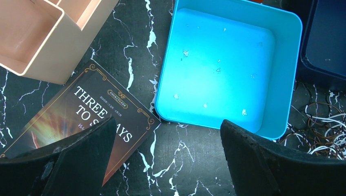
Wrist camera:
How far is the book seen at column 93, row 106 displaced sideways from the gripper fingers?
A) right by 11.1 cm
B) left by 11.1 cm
B) left by 11.1 cm
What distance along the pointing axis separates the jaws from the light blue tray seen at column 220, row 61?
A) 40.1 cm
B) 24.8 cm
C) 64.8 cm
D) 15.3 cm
D) 15.3 cm
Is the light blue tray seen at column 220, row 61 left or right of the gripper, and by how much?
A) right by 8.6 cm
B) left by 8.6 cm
A) right by 8.6 cm
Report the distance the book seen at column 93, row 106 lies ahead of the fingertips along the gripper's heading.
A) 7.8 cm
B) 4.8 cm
A) 7.8 cm
